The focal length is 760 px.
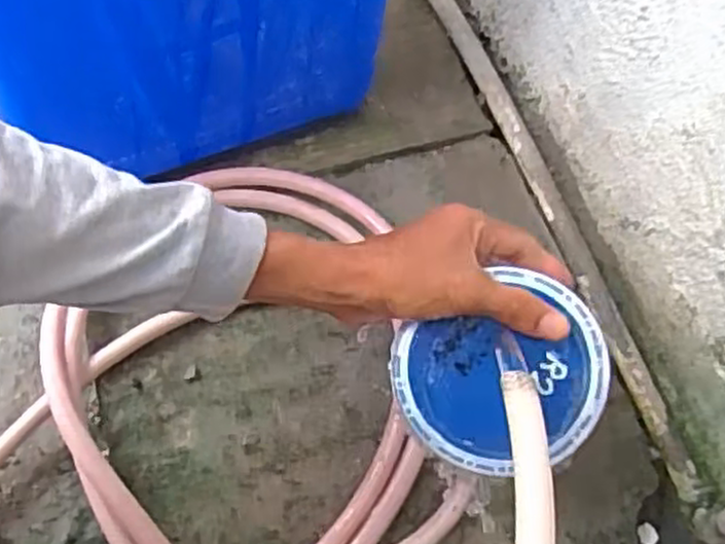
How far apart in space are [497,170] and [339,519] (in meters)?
0.347

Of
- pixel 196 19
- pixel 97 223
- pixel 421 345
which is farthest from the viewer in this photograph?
pixel 196 19

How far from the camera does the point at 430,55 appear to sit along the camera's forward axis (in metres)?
0.781

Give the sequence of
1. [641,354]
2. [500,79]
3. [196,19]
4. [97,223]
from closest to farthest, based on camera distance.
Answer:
[97,223] → [196,19] → [641,354] → [500,79]

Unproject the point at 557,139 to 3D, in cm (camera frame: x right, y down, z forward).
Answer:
(16.7, -11.4, 70.5)

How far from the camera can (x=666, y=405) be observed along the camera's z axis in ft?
2.134

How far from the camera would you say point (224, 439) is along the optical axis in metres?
0.579

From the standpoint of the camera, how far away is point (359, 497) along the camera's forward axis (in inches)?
22.25

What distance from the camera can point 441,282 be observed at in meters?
0.428

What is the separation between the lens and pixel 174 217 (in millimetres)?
383

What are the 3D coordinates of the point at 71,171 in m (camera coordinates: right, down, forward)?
(-0.142, -0.048, 0.360)

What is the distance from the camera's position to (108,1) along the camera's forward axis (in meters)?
0.467

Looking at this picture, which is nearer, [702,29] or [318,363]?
[702,29]

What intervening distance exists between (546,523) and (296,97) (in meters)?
0.409

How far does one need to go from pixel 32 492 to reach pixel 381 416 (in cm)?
27.8

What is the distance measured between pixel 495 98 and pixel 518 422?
44.6 centimetres

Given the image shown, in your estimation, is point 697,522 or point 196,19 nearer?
point 196,19

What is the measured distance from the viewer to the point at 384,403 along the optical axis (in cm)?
60.9

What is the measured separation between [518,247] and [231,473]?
10.73 inches

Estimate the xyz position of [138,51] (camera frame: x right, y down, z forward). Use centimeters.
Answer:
(-15.2, -14.7, 50.8)

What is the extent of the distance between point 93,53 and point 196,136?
12.2cm

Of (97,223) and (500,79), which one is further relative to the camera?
(500,79)

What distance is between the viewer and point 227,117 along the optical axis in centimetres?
60.7
